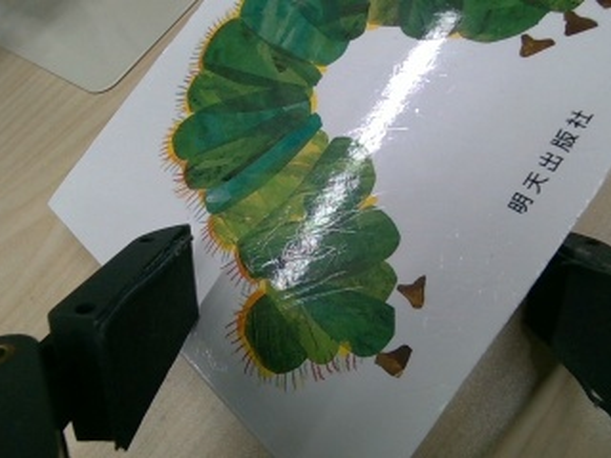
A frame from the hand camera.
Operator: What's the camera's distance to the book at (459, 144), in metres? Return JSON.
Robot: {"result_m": 0.084}
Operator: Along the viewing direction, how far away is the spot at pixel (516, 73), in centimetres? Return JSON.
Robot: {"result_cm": 8.4}
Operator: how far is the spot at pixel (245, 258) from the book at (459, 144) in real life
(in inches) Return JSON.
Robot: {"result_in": 2.0}
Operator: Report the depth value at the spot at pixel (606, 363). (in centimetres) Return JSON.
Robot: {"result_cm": 6.9}
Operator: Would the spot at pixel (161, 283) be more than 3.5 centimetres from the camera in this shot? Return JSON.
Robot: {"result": true}
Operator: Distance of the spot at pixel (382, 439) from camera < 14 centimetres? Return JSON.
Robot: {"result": true}
